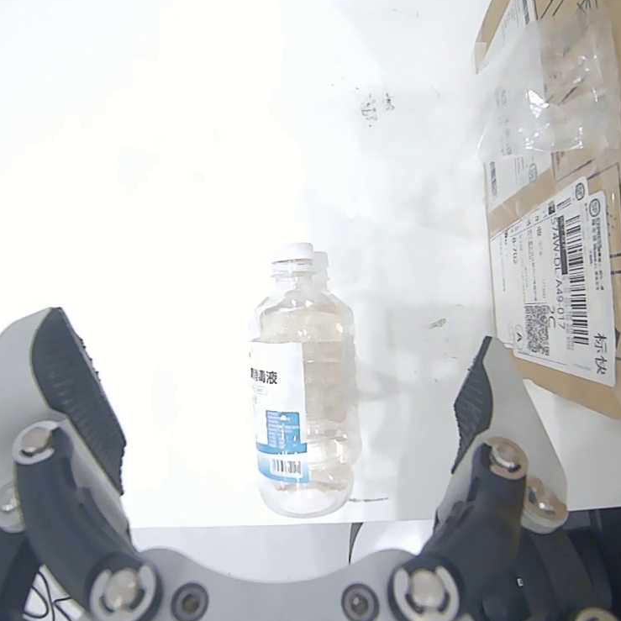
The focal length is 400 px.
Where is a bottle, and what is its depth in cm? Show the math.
Location: (303, 380)
Opposite edges: (295, 243), (311, 516)
Span in pixels = sqrt((311 - 295)^2 + (516 - 243)^2) = 273 px
Actual span: about 17.9 cm
Depth = focal length * actual span / span in pixels = 400 * 17.9 / 273 = 26.2 cm
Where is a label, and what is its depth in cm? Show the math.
Location: (549, 262)
Opposite edges: (546, 202), (559, 369)
Span in pixels = sqrt((559 - 546)^2 + (369 - 202)^2) = 168 px
Actual span: about 8.2 cm
Depth = focal length * actual span / span in pixels = 400 * 8.2 / 168 = 19.5 cm
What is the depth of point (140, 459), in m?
0.346
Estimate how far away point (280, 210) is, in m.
0.312
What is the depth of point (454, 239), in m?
0.291
